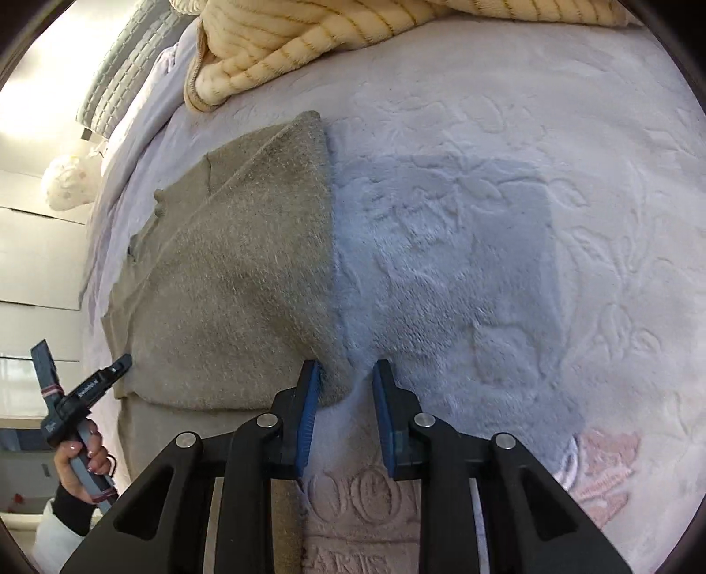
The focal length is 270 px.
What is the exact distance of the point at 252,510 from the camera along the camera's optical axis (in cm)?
4.5

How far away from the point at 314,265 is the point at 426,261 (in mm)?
51

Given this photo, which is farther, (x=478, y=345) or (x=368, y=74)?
(x=368, y=74)

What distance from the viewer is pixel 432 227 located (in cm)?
10.8

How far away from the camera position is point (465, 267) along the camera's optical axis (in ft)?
0.326

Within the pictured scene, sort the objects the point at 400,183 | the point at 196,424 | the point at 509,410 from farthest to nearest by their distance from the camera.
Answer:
the point at 196,424 > the point at 400,183 > the point at 509,410

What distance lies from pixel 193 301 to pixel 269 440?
132 millimetres

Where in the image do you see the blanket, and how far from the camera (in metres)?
[552,133], 0.080 metres

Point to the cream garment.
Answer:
(309, 44)

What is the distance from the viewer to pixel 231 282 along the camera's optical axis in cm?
14.6

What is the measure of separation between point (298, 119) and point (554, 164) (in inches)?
5.43

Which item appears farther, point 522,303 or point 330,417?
point 330,417

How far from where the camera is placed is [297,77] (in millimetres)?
164

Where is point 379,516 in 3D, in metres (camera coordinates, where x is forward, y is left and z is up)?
(0.096, -0.015, -0.101)

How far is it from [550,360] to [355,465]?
94 millimetres

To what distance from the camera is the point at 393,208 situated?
0.118m

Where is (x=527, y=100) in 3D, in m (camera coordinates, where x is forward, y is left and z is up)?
(0.086, -0.090, 0.098)

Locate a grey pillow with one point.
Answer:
[119, 75]

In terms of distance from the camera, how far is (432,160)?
11.0 cm

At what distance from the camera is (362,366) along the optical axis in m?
0.116

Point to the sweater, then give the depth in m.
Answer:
(238, 274), 0.141 m
